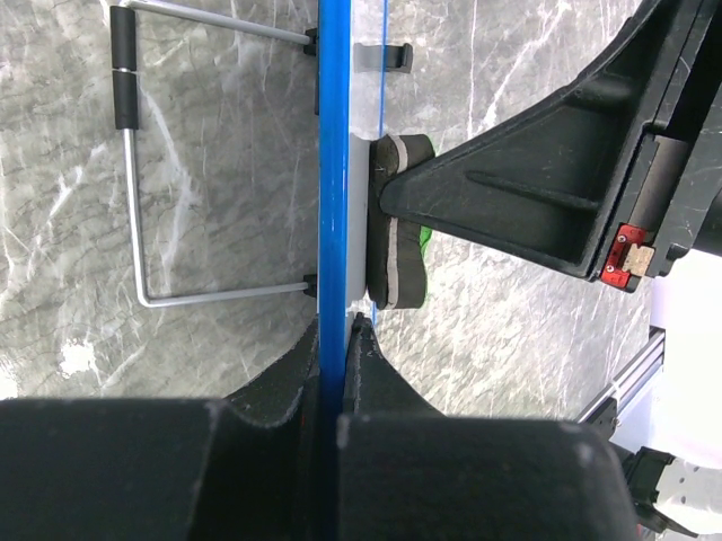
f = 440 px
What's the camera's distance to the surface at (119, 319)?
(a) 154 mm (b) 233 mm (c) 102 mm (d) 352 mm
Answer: (b) 233 mm
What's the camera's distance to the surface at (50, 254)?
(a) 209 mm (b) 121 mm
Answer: (a) 209 mm
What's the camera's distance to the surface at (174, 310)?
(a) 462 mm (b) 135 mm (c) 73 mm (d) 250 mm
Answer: (d) 250 mm
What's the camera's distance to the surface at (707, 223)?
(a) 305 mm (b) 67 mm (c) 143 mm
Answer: (c) 143 mm
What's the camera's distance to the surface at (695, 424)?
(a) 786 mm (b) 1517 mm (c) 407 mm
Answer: (a) 786 mm
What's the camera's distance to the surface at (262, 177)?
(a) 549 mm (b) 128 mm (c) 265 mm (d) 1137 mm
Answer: (c) 265 mm
